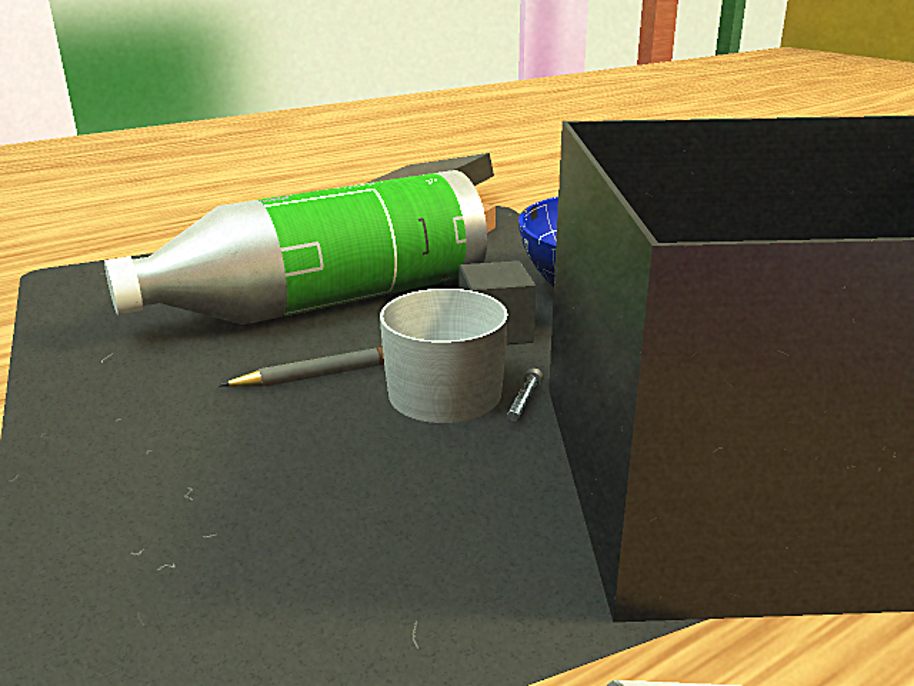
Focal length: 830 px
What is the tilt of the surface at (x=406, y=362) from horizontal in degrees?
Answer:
88
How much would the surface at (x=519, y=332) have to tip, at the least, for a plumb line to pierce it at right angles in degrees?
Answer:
90
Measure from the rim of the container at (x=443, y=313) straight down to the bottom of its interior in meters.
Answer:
0.036
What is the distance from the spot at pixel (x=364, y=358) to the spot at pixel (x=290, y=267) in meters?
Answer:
0.070
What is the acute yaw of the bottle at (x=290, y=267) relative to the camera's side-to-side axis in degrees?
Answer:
28
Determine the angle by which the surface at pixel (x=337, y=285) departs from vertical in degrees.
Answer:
19
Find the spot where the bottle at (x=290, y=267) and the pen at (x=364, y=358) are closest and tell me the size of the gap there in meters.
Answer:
0.050
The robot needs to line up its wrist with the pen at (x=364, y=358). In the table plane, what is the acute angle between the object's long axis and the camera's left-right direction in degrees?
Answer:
21
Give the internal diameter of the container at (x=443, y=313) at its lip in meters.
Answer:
0.058
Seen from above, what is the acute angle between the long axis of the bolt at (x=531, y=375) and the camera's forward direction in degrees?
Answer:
20
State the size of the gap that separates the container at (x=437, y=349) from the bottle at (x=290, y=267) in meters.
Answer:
0.070
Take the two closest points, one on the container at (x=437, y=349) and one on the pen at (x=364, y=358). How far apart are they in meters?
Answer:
0.011
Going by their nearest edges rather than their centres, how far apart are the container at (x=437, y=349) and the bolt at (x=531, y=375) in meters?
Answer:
0.008
